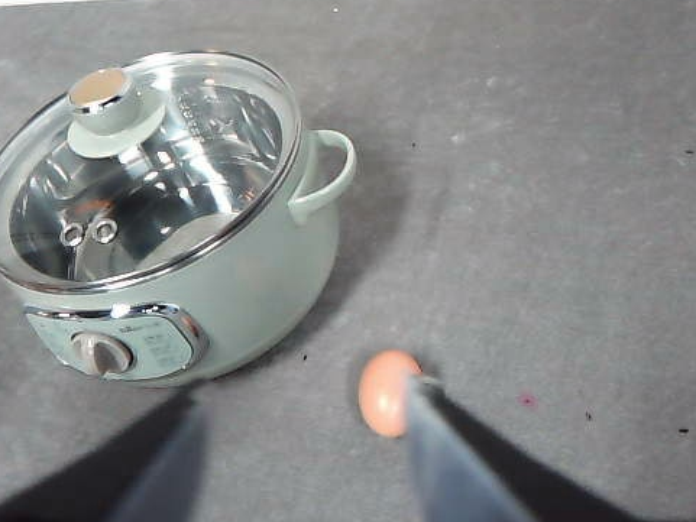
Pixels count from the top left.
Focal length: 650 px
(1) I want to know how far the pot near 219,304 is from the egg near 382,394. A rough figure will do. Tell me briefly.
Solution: Approximately 12 cm.
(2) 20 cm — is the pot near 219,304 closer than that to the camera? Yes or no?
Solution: No
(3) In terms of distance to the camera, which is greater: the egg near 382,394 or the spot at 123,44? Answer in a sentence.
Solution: That would be the spot at 123,44.
